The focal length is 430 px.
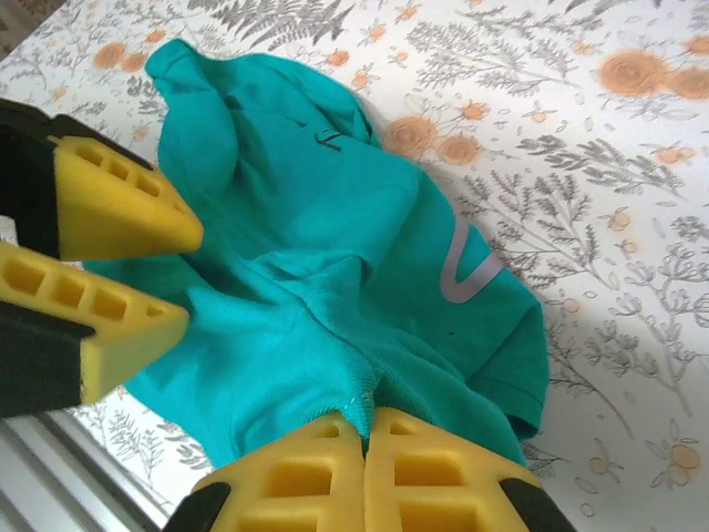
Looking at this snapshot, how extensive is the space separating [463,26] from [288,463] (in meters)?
0.404

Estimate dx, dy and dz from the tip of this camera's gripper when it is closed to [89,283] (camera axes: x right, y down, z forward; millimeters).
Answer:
(-84, -30, 39)

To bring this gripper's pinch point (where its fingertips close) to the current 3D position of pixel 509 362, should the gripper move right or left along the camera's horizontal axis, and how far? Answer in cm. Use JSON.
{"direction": "right", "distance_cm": 8.3}

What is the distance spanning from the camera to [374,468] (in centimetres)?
6.7

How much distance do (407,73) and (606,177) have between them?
18.1cm

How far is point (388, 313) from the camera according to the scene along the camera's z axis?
0.796 ft

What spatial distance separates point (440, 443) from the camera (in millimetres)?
74

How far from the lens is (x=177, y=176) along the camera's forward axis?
0.977 feet

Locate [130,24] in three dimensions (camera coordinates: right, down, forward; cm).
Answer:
(-25.7, -27.2, 48.2)

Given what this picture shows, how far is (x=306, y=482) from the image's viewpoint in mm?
73

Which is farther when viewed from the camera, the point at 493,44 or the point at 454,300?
the point at 493,44

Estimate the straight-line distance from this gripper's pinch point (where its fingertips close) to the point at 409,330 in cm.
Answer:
15.1

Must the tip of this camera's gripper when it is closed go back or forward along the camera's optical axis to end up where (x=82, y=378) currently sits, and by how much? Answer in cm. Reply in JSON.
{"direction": "forward", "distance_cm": 3.5}

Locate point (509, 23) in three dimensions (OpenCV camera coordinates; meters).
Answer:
(0.130, -0.207, 0.367)

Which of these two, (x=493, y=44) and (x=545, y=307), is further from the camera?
(x=493, y=44)

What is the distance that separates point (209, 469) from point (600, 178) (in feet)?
1.044

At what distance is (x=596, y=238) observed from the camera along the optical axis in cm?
27.7

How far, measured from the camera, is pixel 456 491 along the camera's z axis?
6.1 centimetres

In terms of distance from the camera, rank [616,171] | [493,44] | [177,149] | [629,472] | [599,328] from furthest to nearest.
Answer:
[493,44]
[177,149]
[616,171]
[599,328]
[629,472]

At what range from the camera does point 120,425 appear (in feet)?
0.952

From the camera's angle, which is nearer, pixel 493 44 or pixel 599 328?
pixel 599 328

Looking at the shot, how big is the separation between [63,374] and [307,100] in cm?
28.4

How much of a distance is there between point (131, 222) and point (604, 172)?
29.1 cm

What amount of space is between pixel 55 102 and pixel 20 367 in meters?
0.448

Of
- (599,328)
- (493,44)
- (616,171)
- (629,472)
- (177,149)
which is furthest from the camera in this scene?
(493,44)

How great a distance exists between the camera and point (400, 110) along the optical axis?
352 millimetres

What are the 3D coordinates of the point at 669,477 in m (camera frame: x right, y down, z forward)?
(0.160, 0.108, 0.219)
